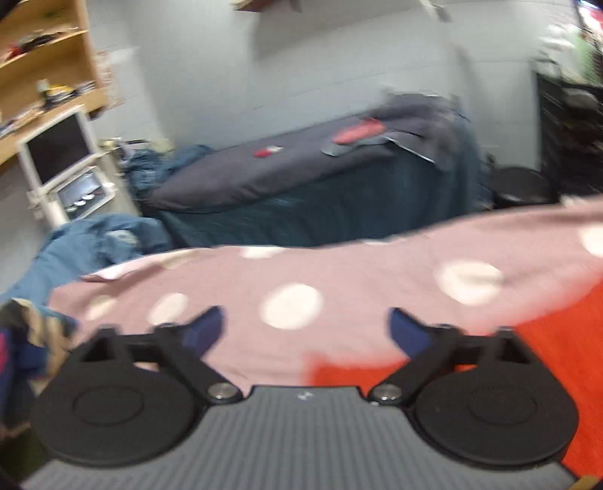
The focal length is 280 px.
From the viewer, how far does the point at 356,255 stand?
34.3 cm

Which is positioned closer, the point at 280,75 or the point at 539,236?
the point at 539,236

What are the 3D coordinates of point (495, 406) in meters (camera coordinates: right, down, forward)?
(0.044, 0.038, 0.044)

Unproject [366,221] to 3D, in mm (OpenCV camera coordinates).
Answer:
(171, -54, 744)

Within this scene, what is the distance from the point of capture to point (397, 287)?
0.267 metres

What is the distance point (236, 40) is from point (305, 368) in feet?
5.639

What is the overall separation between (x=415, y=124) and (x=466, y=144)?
15.5cm

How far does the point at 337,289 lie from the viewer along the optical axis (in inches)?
11.64

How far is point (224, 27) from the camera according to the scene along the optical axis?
126.7 centimetres

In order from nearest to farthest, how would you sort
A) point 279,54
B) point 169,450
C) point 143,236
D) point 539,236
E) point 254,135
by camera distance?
point 169,450 → point 539,236 → point 143,236 → point 279,54 → point 254,135

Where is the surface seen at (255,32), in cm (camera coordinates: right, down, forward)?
(-26.1, -115.2, 121.3)

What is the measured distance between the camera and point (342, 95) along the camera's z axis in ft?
4.025

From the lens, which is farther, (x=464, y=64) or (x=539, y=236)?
(x=464, y=64)

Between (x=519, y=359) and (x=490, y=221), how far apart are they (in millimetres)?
283

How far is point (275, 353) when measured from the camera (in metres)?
0.244

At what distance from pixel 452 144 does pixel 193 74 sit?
1770 mm

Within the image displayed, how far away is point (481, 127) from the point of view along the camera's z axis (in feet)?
3.155

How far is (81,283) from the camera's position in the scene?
42.7 cm

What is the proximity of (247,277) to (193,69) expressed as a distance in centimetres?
185.0

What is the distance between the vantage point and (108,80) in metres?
1.557

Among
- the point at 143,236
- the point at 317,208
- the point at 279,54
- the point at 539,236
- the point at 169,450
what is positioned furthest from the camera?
the point at 279,54

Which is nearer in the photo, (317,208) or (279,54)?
(317,208)

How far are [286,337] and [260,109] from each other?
154.6 centimetres
